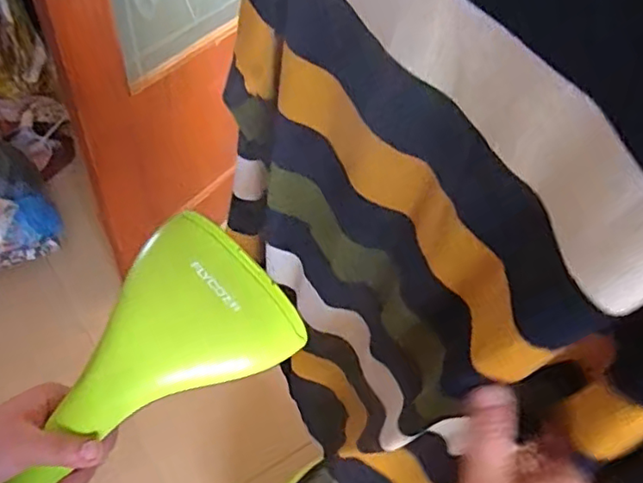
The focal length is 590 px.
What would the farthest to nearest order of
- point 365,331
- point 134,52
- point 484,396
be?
1. point 134,52
2. point 365,331
3. point 484,396

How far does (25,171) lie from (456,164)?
63.08 inches

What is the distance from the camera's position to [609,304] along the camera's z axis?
0.818 feet

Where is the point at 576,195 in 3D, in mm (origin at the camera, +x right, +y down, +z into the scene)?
(105, -18, 254)

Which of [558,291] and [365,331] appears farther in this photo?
[365,331]

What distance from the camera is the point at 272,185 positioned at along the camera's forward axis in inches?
20.94

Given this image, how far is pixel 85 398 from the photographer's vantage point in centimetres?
36.1

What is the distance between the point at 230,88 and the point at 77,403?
29.3 cm

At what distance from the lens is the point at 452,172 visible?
0.335 meters

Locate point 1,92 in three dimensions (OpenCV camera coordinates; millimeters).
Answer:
(-1189, -547, 2205)

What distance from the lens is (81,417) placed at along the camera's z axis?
1.180 ft

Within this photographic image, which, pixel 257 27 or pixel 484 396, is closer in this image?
pixel 484 396

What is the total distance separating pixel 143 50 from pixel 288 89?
3.354ft

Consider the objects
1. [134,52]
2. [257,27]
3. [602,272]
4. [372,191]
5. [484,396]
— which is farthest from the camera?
[134,52]

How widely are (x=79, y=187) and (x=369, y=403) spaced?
6.258ft

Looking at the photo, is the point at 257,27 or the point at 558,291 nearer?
the point at 558,291

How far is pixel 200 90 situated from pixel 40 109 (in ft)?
3.048

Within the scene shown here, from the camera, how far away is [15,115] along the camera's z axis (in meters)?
2.090

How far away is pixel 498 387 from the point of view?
1.154 feet

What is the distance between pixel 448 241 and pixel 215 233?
0.159 meters

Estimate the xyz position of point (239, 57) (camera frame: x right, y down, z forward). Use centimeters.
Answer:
(-6.7, -14.6, 49.1)

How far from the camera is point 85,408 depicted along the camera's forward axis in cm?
36.0

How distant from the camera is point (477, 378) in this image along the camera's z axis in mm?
359
